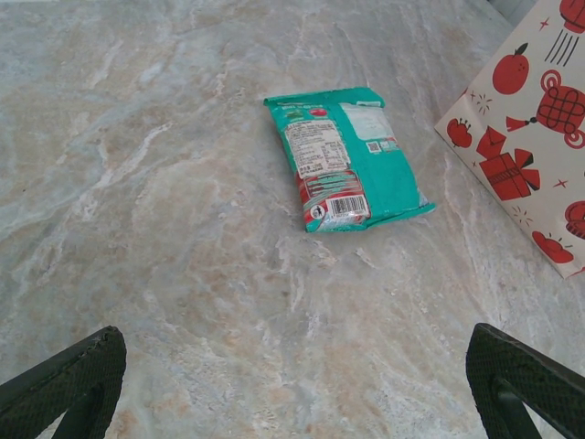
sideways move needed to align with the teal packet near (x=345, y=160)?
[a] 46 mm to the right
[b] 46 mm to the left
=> a
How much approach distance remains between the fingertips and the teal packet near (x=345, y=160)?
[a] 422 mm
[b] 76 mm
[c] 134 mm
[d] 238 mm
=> d
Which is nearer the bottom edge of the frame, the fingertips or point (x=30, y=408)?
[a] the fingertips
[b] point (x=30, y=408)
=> b
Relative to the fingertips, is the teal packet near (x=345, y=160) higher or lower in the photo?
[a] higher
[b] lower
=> a
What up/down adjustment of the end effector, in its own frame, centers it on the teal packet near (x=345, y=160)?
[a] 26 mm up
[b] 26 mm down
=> b
